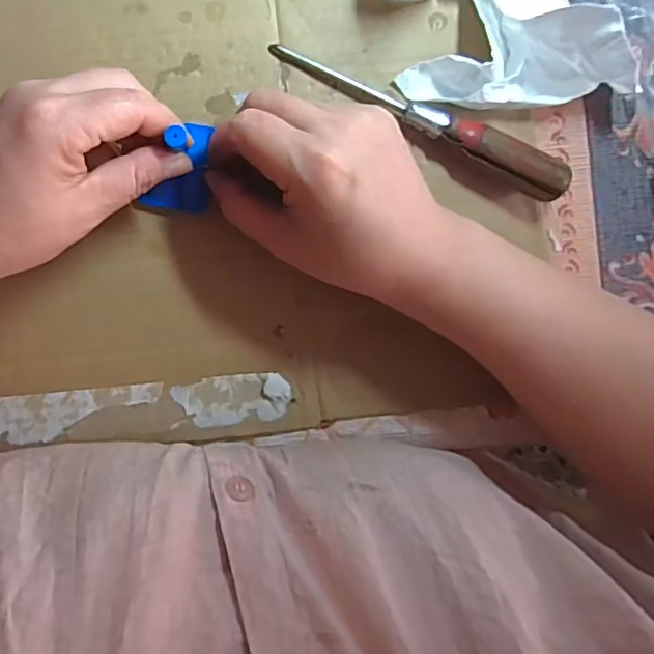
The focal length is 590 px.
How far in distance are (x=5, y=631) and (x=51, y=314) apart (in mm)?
133

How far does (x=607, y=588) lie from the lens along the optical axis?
270mm

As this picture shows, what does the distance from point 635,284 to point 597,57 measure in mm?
124

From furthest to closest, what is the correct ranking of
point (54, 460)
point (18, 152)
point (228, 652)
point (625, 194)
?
point (625, 194)
point (54, 460)
point (228, 652)
point (18, 152)

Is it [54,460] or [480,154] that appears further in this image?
[480,154]

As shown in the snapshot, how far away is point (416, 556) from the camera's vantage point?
0.26 m

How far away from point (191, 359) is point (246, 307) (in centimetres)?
3.9

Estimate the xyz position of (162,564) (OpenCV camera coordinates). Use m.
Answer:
(-0.063, 0.083, 0.233)

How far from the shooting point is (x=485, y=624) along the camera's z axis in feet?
0.78

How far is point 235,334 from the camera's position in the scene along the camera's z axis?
31.1 cm

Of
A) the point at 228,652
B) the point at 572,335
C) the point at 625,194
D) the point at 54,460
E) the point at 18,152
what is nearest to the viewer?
the point at 18,152

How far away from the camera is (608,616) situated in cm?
26.2

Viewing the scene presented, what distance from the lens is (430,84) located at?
30.8cm

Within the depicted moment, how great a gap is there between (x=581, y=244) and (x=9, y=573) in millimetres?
304

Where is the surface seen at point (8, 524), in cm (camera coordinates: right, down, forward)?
(-12.0, 7.3, 22.4)

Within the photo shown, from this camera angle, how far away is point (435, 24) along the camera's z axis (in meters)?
0.31

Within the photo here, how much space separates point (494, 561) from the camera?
26.2 centimetres

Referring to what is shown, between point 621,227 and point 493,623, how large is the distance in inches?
8.32

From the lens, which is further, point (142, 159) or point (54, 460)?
point (54, 460)

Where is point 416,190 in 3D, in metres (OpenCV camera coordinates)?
(0.037, -0.062, 0.271)

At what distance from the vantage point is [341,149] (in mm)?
238

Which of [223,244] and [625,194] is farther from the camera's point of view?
[625,194]

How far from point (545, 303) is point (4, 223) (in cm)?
23.1
